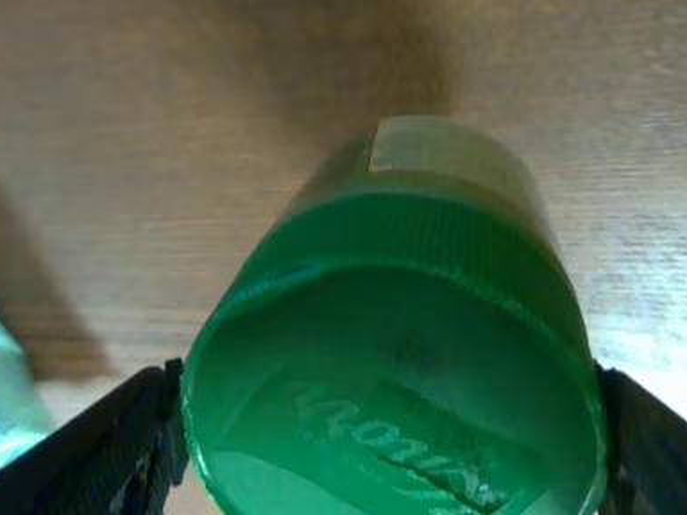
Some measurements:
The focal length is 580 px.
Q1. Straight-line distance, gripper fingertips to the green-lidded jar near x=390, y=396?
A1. About 1.9 cm

